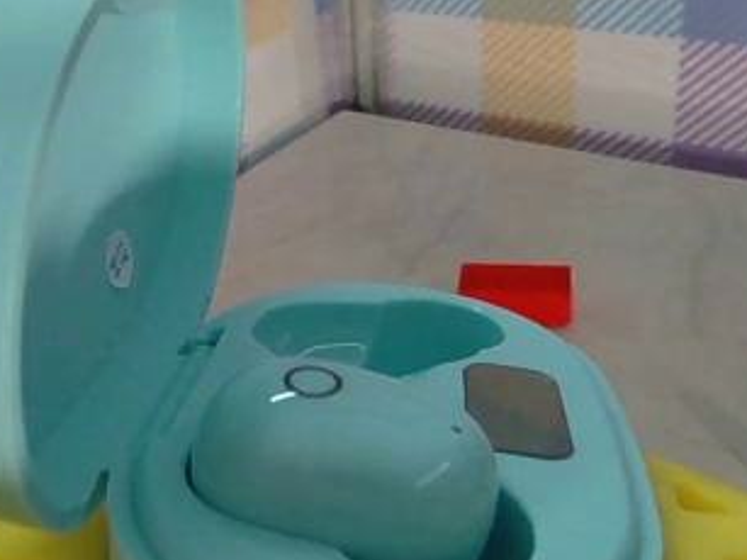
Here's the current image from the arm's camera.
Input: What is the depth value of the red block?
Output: 534mm
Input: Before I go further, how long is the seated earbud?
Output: 20mm
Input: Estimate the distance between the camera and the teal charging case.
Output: 72mm
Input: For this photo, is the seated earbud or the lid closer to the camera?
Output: The seated earbud
